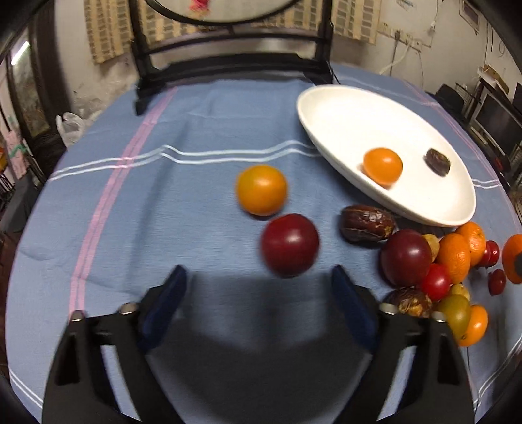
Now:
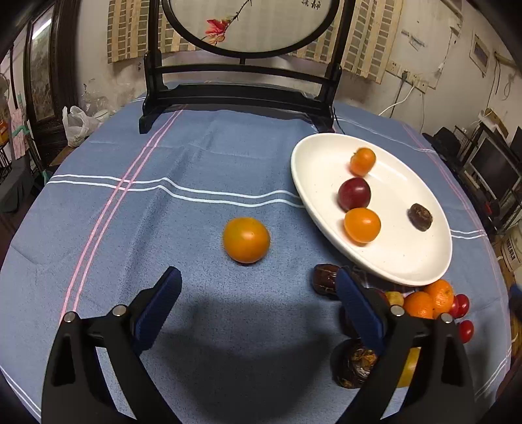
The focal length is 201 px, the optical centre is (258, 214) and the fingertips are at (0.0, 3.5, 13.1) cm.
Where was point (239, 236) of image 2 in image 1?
[254, 186]
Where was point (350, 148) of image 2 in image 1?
[357, 97]
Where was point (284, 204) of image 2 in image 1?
[297, 154]
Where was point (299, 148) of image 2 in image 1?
[304, 99]
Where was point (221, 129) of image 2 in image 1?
[219, 97]
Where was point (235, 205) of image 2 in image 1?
[245, 161]
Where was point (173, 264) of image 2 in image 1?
[184, 228]
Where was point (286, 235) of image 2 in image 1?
[304, 184]
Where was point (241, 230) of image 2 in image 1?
[256, 178]
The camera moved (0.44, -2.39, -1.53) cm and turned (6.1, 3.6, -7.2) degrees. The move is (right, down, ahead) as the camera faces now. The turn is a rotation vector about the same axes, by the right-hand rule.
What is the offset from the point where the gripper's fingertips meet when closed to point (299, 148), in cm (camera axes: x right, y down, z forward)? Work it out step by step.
In image 1: (304, 99)
Lens distortion: too large to triangulate
Depth by eye ≈ 23.7 cm
Right of the camera ≈ 5.2 cm
Down from the camera ≈ -8.3 cm
Offset = (right, down, depth) − fingertips = (5.2, -8.3, 23.7) − (0.0, 3.5, 13.1) = (5.2, -11.8, 10.6) cm
Would closing now pinch that exact spot? no
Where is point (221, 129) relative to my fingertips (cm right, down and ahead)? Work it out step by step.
In image 1: (219, 97)
Lens distortion: too large to triangulate
Depth by eye ≈ 30.6 cm
Right of the camera ≈ -6.1 cm
Down from the camera ≈ -14.0 cm
Offset = (right, down, depth) − fingertips = (-6.1, -14.0, 30.6) − (0.0, 3.5, 13.1) = (-6.1, -17.5, 17.5) cm
Would closing now pinch that exact spot? no
